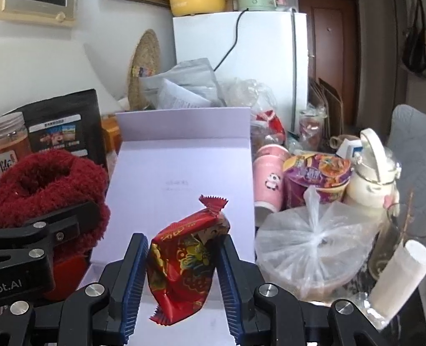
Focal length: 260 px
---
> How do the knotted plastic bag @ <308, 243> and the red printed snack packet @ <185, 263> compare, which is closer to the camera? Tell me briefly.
Going with the red printed snack packet.
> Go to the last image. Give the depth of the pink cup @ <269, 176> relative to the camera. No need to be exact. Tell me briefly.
Somewhere near 49 cm.
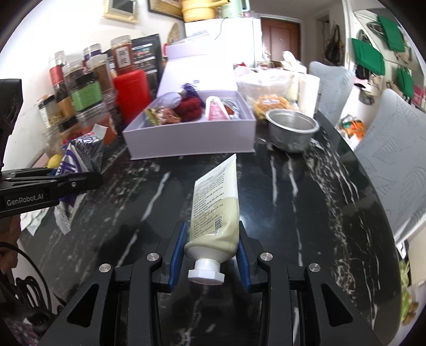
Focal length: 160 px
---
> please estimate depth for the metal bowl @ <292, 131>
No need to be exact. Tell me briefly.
Around 21 cm.
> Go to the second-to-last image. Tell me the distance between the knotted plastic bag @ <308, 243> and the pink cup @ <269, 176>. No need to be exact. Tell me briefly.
It comes to 21 cm.
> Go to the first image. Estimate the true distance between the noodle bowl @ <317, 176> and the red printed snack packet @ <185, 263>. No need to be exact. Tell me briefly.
Straight line: 38 cm.
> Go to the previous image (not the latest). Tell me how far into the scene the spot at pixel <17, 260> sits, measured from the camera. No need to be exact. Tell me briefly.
8 cm, roughly.
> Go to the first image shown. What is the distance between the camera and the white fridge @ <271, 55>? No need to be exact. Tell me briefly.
The depth is 85 cm.
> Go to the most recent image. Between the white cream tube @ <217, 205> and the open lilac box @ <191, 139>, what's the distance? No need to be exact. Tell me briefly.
I'd say 17 cm.
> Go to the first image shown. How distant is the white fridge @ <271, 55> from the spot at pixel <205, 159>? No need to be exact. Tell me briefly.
About 64 cm, straight-line.
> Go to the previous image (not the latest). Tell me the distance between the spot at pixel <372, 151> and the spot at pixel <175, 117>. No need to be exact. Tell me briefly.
Looks like 33 cm.
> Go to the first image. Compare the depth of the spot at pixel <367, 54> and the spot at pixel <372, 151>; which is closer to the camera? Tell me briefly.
The spot at pixel <372, 151> is closer to the camera.
